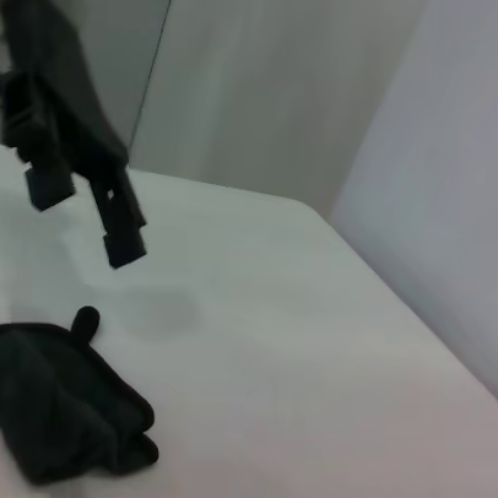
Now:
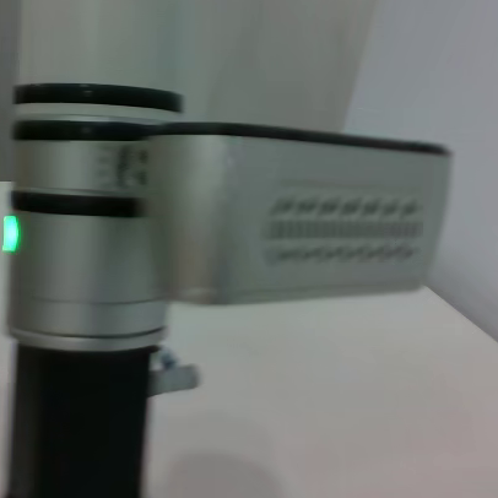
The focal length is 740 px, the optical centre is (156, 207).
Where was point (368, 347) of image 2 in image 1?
[350, 361]
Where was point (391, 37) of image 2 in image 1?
[419, 71]
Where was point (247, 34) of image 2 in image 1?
[277, 48]
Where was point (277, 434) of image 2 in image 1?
[253, 425]
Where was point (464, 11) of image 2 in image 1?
[493, 57]
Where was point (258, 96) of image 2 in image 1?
[278, 109]
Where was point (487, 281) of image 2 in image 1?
[473, 319]
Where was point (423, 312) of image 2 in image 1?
[407, 337]
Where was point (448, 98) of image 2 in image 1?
[464, 138]
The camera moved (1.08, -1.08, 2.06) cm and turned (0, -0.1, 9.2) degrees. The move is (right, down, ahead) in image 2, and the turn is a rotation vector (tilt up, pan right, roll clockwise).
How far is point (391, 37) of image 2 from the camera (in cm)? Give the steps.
Match in image 1: (419, 71)
Lens distortion: small
With the camera's turn undone = (419, 71) rotated by (0, 0.1, -9.2) degrees = (395, 30)
Shift in y = 30 - 37 = -7 px, too small to triangulate
Depth ≈ 79.8 cm
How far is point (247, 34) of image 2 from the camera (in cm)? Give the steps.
Match in image 1: (277, 48)
Lens distortion: small
With the camera's turn undone = (277, 48) rotated by (0, 0.1, -9.2) degrees = (251, 31)
Shift in x = 251 - 247 = 4 px, too small to triangulate
Depth ≈ 116.7 cm
